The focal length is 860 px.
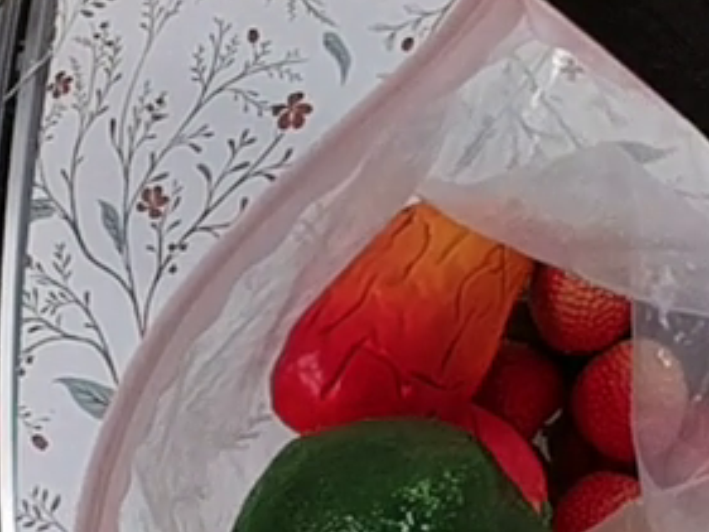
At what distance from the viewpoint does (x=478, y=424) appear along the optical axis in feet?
0.697

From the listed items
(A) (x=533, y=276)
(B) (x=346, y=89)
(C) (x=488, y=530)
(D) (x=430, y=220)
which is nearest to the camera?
(C) (x=488, y=530)

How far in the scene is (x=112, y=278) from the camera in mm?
384

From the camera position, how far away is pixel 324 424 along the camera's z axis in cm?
20.3

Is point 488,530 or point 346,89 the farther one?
point 346,89

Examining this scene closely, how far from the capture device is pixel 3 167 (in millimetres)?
415

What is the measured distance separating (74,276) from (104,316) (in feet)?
0.087

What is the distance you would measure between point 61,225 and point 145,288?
58 mm

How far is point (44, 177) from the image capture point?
16.06 inches

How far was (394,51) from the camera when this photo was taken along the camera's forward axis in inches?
15.98

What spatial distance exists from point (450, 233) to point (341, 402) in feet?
0.179

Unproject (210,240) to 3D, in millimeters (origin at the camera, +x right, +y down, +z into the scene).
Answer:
(-65, -11, 386)

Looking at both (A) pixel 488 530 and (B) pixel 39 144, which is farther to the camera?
(B) pixel 39 144

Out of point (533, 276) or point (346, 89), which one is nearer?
point (533, 276)

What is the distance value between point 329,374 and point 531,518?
0.064 meters

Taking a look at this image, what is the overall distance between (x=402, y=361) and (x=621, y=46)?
0.120 meters

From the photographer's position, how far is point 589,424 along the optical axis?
0.807ft

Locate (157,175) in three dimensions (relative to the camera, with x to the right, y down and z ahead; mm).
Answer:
(-93, -42, 398)

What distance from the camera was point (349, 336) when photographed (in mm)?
204

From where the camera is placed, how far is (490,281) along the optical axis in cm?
22.2

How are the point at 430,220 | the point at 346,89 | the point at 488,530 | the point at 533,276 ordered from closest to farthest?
1. the point at 488,530
2. the point at 430,220
3. the point at 533,276
4. the point at 346,89

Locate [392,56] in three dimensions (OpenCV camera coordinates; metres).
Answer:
(0.017, -0.100, 0.405)

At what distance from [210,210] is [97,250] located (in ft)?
0.187
